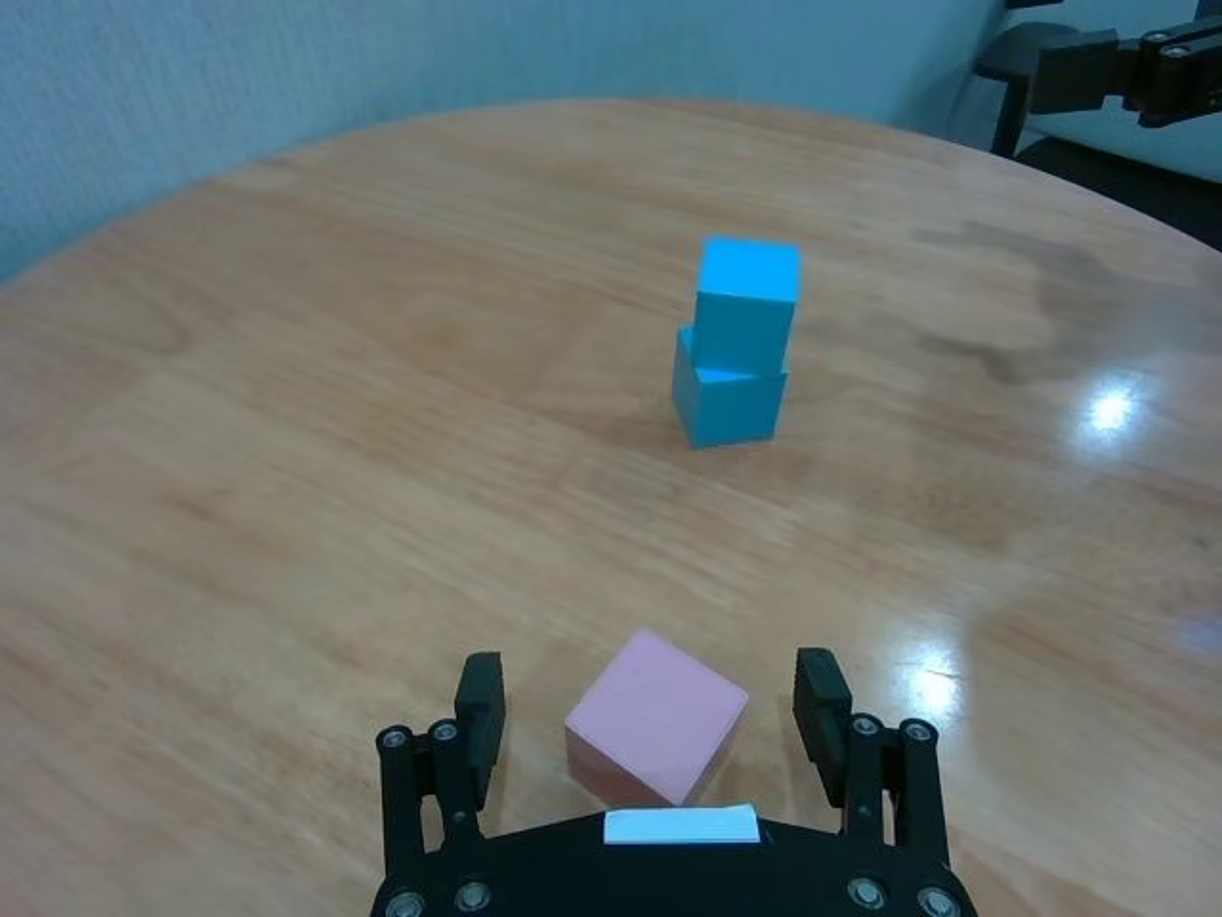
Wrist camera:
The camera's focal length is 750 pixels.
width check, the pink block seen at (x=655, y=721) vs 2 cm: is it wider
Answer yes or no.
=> Yes
